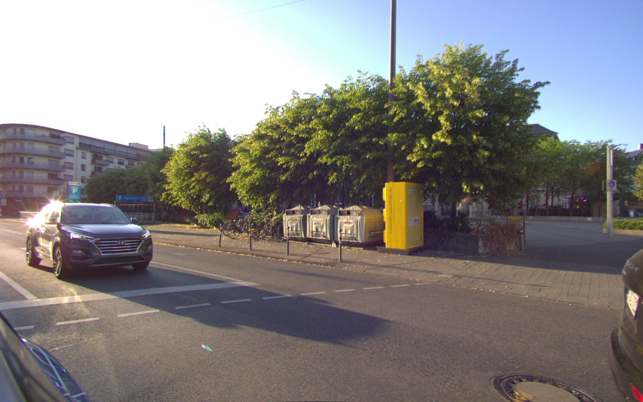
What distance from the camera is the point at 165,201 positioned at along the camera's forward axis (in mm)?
34172

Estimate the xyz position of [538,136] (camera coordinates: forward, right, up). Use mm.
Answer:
(10677, 7094, 1979)

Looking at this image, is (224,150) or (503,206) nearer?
(503,206)

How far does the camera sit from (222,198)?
80.9 feet

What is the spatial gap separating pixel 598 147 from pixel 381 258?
58.5 metres

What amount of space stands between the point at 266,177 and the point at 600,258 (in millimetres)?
14448

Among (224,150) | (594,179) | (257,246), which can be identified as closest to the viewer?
(257,246)

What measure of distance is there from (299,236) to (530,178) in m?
8.96

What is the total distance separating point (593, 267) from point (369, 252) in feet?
21.9

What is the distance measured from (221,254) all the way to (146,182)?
120 feet

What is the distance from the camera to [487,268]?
936cm

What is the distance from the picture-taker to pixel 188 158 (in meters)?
25.7

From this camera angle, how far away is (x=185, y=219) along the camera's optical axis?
30819 mm

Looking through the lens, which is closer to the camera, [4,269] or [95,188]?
[4,269]

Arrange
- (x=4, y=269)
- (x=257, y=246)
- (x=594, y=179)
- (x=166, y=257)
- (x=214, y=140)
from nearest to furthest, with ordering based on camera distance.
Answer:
(x=4, y=269), (x=166, y=257), (x=257, y=246), (x=214, y=140), (x=594, y=179)

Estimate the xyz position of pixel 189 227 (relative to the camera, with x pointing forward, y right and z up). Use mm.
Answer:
(29154, -11071, -2342)

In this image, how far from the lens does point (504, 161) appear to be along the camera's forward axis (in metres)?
11.1

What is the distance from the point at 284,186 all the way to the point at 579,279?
1272cm

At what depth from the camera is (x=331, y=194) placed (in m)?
15.8

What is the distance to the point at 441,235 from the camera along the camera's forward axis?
12161mm

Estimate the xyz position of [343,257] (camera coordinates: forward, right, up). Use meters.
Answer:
(11.27, 0.89, -1.90)

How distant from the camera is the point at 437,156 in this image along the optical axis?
1091cm

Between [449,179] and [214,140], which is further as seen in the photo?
[214,140]
